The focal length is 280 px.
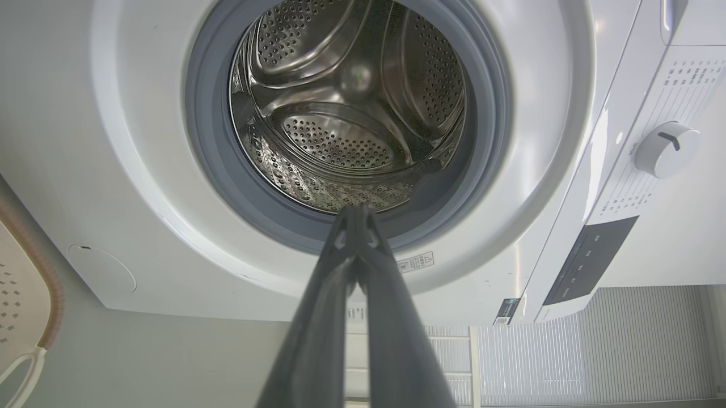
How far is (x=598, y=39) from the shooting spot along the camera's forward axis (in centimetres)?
22.9

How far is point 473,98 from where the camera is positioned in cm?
27.3

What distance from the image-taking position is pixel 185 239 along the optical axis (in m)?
0.376

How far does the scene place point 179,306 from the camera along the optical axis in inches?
18.27

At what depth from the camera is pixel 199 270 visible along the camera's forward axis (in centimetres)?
40.7

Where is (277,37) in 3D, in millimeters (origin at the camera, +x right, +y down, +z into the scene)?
(-182, -347, 599)

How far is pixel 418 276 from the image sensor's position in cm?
41.1

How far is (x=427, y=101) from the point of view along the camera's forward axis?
642 millimetres

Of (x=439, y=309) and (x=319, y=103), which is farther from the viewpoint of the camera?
(x=319, y=103)

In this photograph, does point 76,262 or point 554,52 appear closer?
point 554,52

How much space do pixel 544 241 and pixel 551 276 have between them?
0.242 ft

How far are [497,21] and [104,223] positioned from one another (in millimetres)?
523

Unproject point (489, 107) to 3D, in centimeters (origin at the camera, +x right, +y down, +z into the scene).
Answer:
(12.8, -9.0, 27.7)

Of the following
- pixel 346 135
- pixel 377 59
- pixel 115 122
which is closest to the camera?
pixel 115 122

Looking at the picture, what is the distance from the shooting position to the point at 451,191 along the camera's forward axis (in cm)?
34.4

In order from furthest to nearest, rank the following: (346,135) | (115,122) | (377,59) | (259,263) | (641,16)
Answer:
1. (346,135)
2. (377,59)
3. (259,263)
4. (115,122)
5. (641,16)

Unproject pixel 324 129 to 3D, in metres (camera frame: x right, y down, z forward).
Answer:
(-0.092, -0.170, 0.699)

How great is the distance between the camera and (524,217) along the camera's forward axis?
33.5cm

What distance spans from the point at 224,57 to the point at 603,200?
0.444 meters

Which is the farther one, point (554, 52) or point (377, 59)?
point (377, 59)

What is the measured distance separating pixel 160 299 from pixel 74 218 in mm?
177

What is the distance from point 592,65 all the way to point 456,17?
129mm

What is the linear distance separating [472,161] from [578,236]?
178 millimetres
